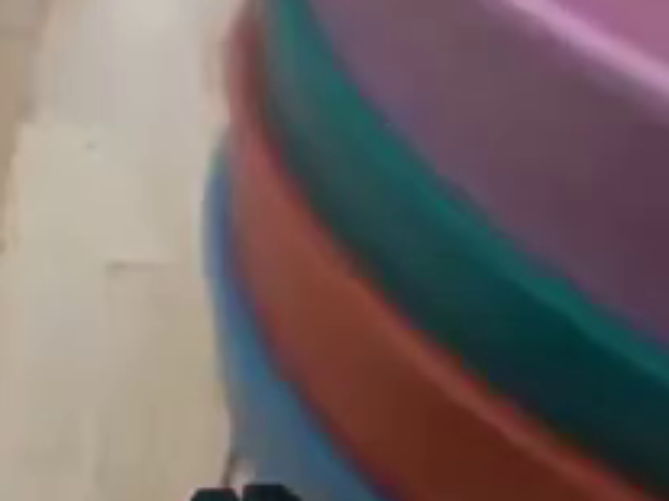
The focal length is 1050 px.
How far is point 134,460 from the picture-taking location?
0.37 metres

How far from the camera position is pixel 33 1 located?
1.958 ft

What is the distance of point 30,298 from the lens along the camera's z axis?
1.379ft

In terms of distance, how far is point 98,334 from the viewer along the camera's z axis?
41.4 cm

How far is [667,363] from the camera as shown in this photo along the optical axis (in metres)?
0.10

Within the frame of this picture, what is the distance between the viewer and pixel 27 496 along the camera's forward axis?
1.149ft
